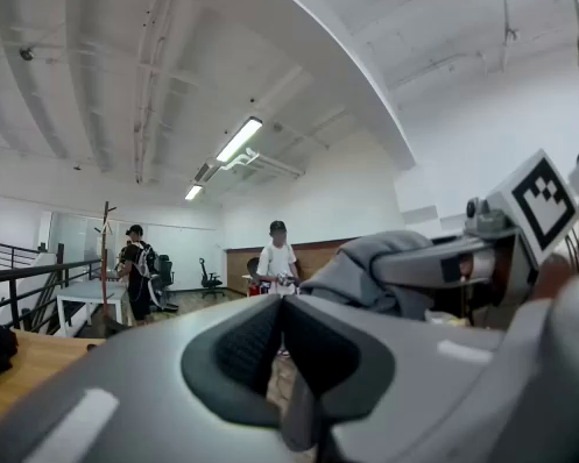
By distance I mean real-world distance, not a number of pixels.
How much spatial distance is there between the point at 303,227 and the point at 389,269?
339.2 cm

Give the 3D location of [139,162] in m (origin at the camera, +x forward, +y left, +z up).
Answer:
(3.256, 3.697, 1.604)

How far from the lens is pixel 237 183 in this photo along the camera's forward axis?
465.4cm

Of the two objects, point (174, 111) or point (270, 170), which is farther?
point (270, 170)

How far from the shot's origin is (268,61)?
153.9cm

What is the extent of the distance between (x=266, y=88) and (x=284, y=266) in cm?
242.6

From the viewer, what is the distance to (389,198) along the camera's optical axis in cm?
237.3

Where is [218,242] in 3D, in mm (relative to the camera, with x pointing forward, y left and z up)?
(6084, 2549, -439)

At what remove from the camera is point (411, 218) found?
1985 mm

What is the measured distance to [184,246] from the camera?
5.303 metres

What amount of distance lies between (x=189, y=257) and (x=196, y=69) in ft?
17.513

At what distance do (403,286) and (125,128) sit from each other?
4442mm

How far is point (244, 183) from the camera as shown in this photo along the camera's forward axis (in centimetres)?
473.0

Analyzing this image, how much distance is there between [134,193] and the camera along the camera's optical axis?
4318mm

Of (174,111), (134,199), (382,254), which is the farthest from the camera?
(134,199)

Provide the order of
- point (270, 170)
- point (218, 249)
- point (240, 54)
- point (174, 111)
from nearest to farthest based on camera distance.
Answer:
1. point (240, 54)
2. point (174, 111)
3. point (270, 170)
4. point (218, 249)

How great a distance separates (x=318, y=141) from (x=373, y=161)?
1.031 meters

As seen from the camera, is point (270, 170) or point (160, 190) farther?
point (160, 190)

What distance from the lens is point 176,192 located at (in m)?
5.209

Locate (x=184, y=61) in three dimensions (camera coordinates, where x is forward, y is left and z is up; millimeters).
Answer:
(1324, 1266, 2037)

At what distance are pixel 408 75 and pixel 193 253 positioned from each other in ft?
22.534

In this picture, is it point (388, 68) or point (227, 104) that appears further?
point (227, 104)

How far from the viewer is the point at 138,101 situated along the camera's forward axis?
5.574 ft
